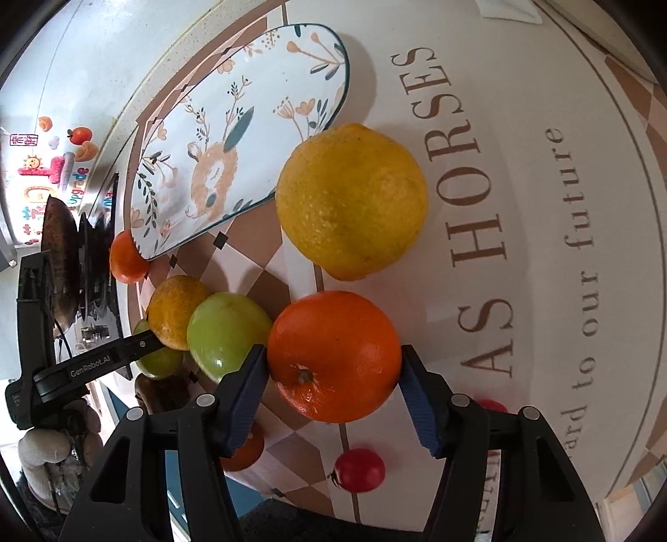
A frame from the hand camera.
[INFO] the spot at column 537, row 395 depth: 9.3 cm.
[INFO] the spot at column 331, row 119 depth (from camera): 10.5 cm.
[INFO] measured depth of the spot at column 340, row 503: 15.4 cm.
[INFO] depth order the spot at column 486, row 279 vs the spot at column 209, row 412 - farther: The spot at column 486, row 279.
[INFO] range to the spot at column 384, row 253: 8.8 cm.
